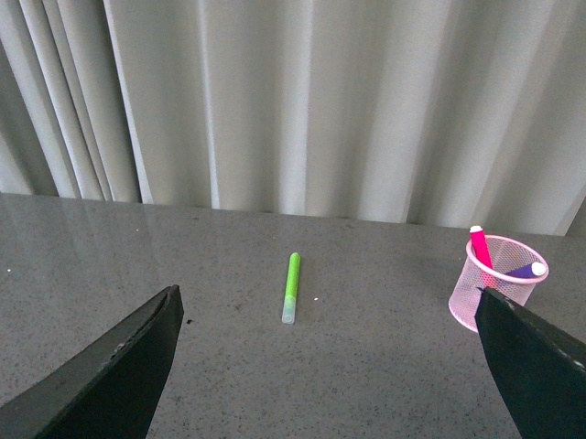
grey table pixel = (x=366, y=367)
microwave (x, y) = no microwave visible
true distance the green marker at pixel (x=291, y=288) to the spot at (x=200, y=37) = 39.4 centimetres
